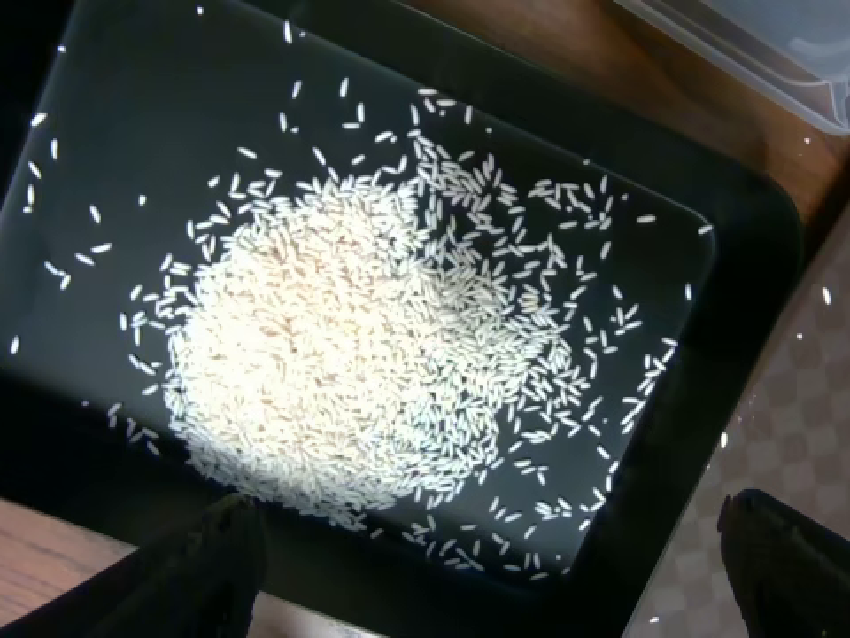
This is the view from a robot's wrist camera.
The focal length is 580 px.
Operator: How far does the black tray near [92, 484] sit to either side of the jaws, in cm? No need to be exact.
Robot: left 14 centimetres
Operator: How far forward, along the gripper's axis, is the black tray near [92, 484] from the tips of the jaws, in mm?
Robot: 81 millimetres
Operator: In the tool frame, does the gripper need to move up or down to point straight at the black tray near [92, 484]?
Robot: down
